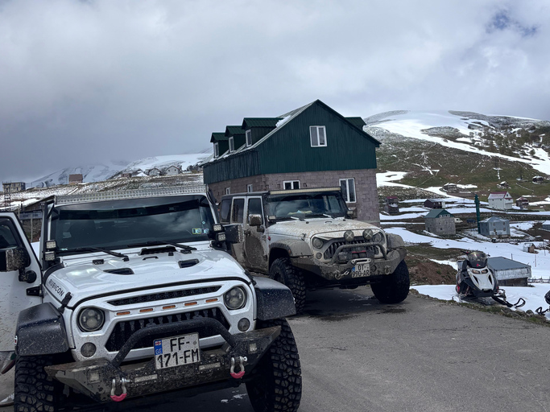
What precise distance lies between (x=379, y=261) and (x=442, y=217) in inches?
2374

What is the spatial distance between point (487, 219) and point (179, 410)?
6600 centimetres

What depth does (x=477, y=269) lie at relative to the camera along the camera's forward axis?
390 inches

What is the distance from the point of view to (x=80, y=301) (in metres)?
3.63

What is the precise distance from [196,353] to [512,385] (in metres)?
3.25

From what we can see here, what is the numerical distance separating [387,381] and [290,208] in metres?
5.31

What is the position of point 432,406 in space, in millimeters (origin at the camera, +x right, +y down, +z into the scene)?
(1394, 1784, 4597)

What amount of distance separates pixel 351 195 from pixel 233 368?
31.2 m

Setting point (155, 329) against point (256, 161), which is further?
point (256, 161)

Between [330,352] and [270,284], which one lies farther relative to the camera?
[330,352]

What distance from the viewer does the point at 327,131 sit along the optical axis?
112 ft

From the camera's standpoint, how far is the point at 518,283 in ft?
95.7

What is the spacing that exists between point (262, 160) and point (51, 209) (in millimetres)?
27416

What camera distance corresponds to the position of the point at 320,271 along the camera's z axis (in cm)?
839

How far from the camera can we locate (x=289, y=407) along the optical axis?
4141 millimetres

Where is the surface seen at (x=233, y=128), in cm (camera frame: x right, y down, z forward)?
(-292, -552, 3674)

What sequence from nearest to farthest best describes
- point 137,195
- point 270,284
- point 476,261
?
1. point 270,284
2. point 137,195
3. point 476,261

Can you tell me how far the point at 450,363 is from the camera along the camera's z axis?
5813 millimetres

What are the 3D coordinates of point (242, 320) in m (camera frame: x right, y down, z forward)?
(-0.25, 0.88, 3.96)

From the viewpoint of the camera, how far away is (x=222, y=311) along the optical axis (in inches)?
153

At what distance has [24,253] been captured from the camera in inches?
194

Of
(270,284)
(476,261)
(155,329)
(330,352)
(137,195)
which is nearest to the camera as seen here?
(155,329)

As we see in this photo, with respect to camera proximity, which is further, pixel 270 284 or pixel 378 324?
pixel 378 324
